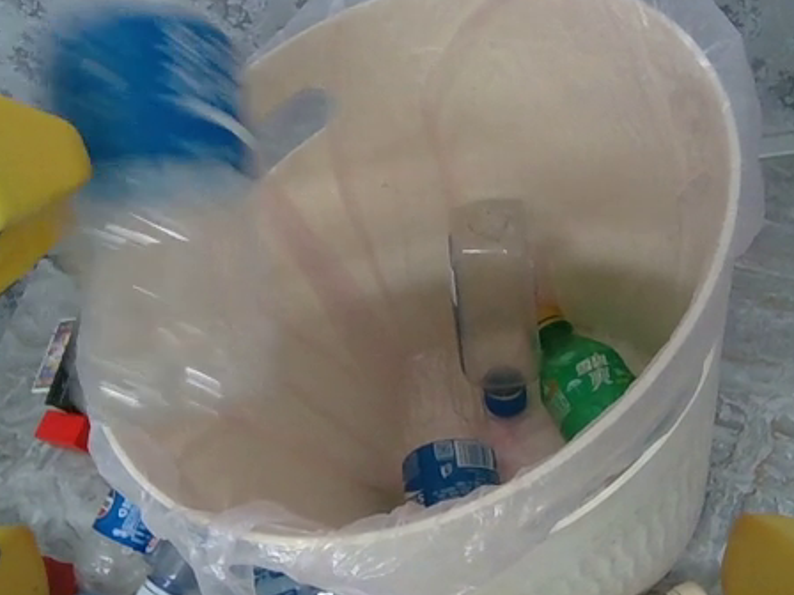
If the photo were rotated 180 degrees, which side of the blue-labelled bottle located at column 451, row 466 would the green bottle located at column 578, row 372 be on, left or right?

Left

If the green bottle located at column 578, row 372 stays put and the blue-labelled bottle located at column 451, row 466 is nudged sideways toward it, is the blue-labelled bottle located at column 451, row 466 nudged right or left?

Right

